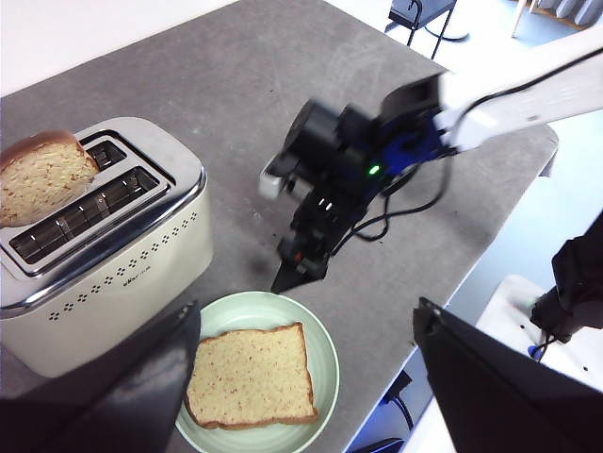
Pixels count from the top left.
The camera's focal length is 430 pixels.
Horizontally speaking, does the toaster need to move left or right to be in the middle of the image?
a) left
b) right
b) right
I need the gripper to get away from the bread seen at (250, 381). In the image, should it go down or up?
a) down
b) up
b) up
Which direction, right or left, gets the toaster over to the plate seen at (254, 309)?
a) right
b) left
a) right
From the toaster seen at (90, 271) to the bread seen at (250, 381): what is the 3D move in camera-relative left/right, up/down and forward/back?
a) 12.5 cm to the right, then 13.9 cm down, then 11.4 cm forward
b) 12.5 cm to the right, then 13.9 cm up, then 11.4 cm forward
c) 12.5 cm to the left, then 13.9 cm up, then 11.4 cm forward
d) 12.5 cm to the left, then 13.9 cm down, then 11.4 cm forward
a) 12.5 cm to the right, then 13.9 cm down, then 11.4 cm forward
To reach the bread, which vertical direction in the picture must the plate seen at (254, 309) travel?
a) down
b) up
a) down
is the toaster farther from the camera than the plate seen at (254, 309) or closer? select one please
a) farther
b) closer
b) closer
